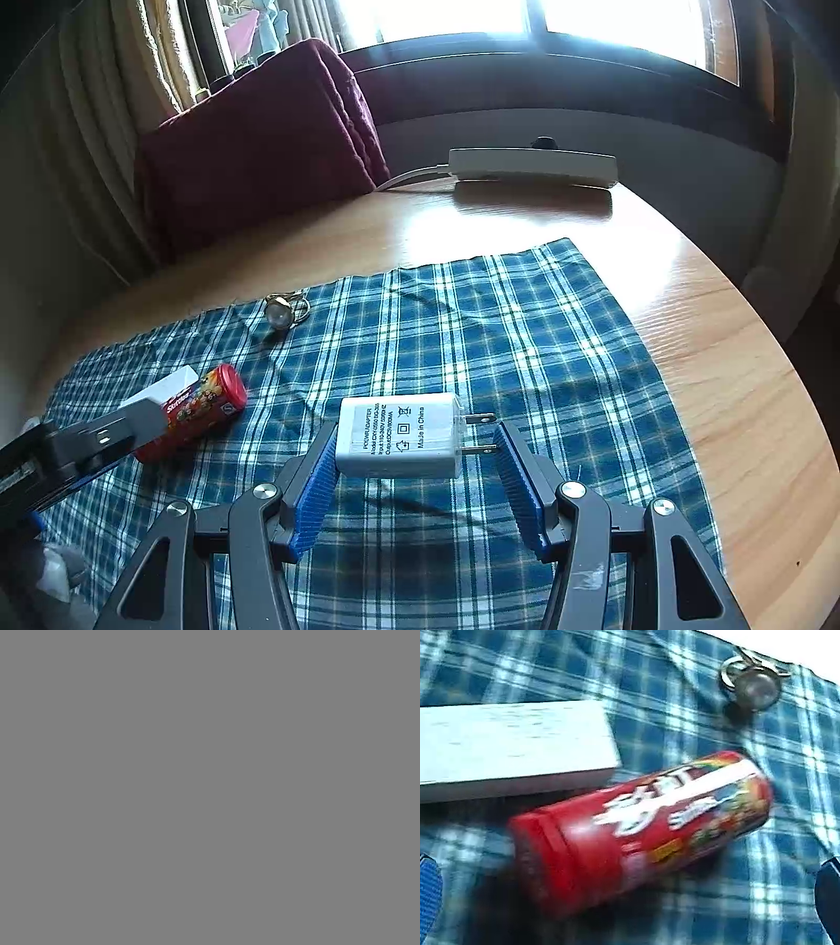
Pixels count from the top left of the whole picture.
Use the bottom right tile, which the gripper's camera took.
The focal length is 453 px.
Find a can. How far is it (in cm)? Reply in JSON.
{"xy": [641, 831], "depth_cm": 13.0}
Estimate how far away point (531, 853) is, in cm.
12.1
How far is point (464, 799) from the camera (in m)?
0.146
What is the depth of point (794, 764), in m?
0.211
